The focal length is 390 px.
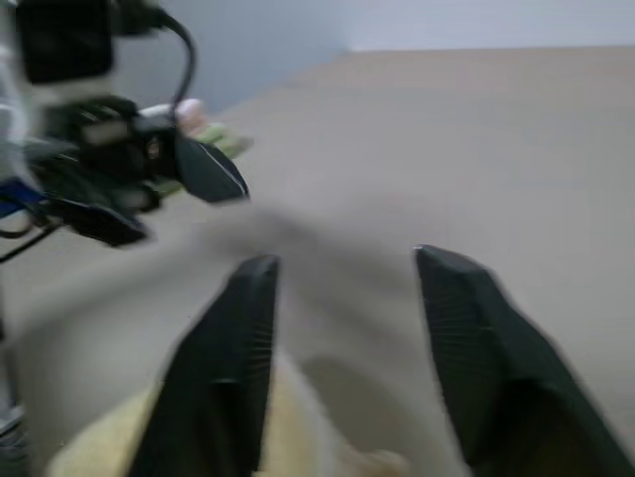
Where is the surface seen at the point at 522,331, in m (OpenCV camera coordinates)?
(0.035, 0.016, 0.066)

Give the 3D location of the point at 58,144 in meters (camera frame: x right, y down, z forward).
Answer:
(-0.122, -0.045, 0.185)

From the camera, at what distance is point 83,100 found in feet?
0.616

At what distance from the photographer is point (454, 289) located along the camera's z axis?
0.078 m

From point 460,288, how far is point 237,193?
0.451 ft

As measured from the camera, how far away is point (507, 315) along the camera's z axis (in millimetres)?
68

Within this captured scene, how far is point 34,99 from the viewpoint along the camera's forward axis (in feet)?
0.589

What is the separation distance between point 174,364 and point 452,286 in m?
0.054

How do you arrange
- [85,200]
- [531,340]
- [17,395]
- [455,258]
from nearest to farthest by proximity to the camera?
[531,340] < [455,258] < [85,200] < [17,395]

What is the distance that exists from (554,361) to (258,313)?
5.1 cm

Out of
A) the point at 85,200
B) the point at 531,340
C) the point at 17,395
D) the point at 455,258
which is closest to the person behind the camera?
the point at 531,340

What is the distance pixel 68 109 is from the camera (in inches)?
7.32

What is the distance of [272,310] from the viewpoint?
0.088 metres

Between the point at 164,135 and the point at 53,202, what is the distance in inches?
2.40

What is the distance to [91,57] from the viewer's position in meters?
0.178

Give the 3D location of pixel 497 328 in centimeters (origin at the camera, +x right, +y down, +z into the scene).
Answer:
(3.1, 1.5, 6.5)

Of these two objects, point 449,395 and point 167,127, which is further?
point 167,127

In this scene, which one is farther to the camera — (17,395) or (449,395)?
(17,395)

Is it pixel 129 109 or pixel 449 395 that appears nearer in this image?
pixel 449 395

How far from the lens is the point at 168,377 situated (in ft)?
0.211

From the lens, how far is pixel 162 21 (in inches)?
8.20

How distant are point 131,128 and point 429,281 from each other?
168 millimetres
